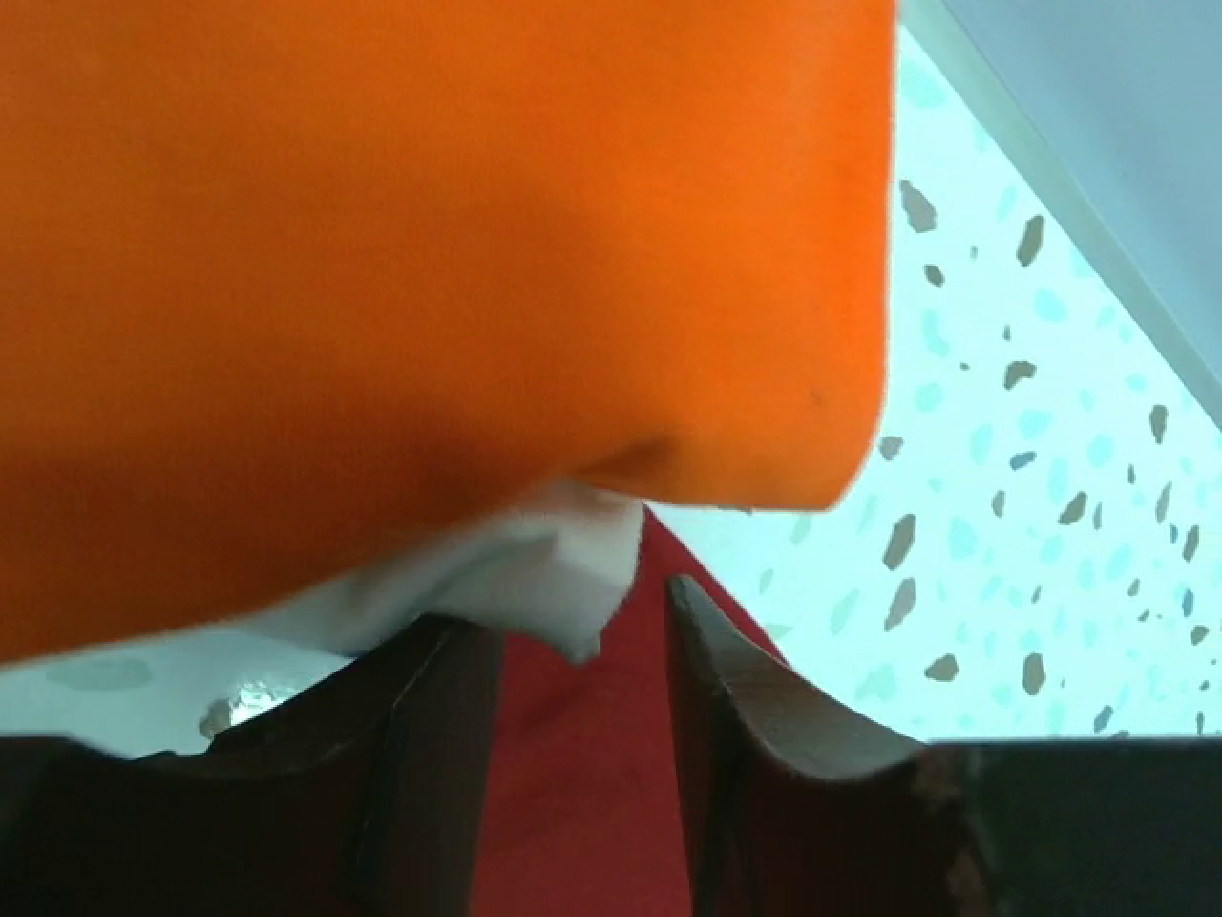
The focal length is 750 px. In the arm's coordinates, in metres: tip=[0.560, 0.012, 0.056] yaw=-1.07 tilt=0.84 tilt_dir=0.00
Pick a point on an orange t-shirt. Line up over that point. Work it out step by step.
Orange t-shirt: pixel (524, 276)
Spot straight below the gripper: (509, 545)
Offset right in the picture ≈ -0.031 m (measured in the arm's xy plane; from this camera angle, the point appears right of the landing spot)
Offset up in the picture ≈ 0.054 m
Picture right, in the arm's axes = (cos(yaw), sin(yaw)) = (cos(-1.07), sin(-1.07)) = (0.480, -0.877)
Picture up, in the arm's axes = (-sin(yaw), cos(yaw)) = (0.877, 0.480)
Move = offset right × picture right + offset up × picture up = -0.031 × (0.480, -0.877) + 0.054 × (0.877, 0.480) = (0.032, 0.053) m
New position = tip + move = (0.560, 0.012) + (0.032, 0.053) = (0.592, 0.065) m
Distance to move = √(0.032² + 0.053²) = 0.062 m
Already lined up (within 0.02 m)? 0.062 ≥ 0.02, so no
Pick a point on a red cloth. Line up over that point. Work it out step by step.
Red cloth: pixel (583, 831)
Spot straight below the gripper: (509, 545)
Offset right in the picture ≈ 0.020 m
Offset up in the picture ≈ -0.082 m
Picture right, in the arm's axes = (cos(yaw), sin(yaw)) = (cos(-1.07), sin(-1.07)) = (0.480, -0.877)
Picture up, in the arm's axes = (-sin(yaw), cos(yaw)) = (0.877, 0.480)
Move = offset right × picture right + offset up × picture up = 0.020 × (0.480, -0.877) + (-0.082) × (0.877, 0.480) = (-0.062, -0.057) m
New position = tip + move = (0.560, 0.012) + (-0.062, -0.057) = (0.498, -0.045) m
Distance to move = √((-0.062)² + (-0.057)²) = 0.084 m
Already lined up (within 0.02 m)? 0.084 ≥ 0.02, so no
